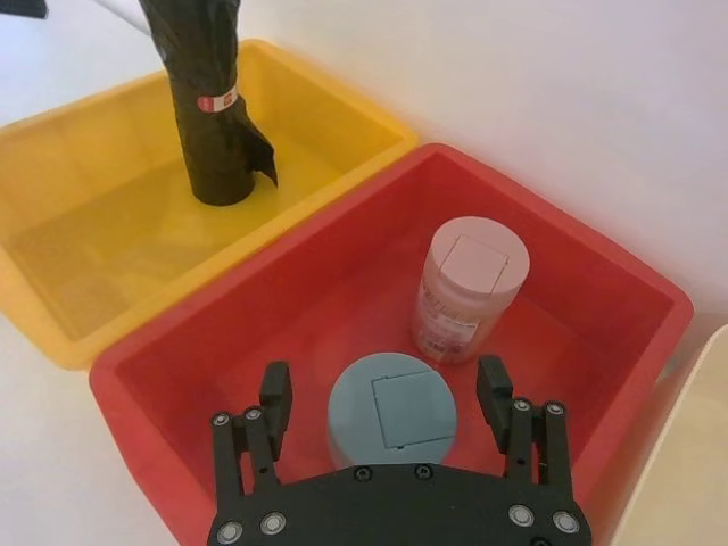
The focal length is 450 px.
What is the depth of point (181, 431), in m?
0.233
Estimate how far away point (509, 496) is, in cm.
10.4
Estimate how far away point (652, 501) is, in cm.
23.5
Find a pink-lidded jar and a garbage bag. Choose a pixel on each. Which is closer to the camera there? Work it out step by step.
Pink-lidded jar: at (479, 262), depth ≈ 21.8 cm
Garbage bag: at (225, 148), depth ≈ 29.7 cm
Comparison: 21.8 < 29.7
Closer: pink-lidded jar
